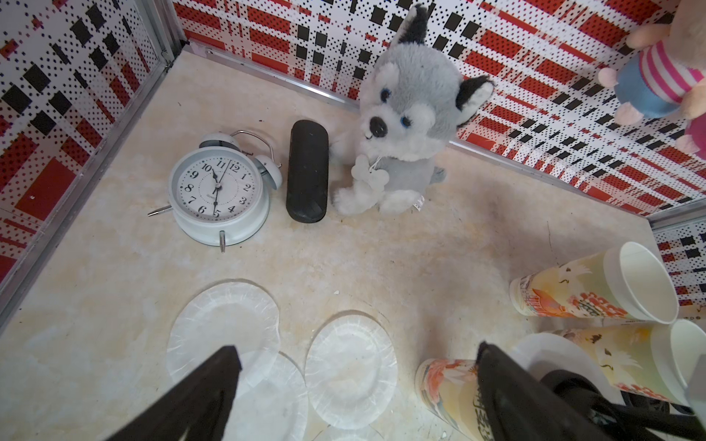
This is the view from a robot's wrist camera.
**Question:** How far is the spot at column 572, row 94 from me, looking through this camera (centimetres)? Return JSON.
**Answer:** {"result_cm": 45.5}

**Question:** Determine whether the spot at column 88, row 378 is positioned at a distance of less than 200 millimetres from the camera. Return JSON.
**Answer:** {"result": false}

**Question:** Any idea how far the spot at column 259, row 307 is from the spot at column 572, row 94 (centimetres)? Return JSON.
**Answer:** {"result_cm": 62.4}

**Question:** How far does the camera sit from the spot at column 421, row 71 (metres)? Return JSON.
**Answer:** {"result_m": 0.233}

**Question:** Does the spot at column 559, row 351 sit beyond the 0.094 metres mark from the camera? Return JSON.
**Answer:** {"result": true}

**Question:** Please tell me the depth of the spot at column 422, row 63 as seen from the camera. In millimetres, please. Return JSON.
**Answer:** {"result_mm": 234}

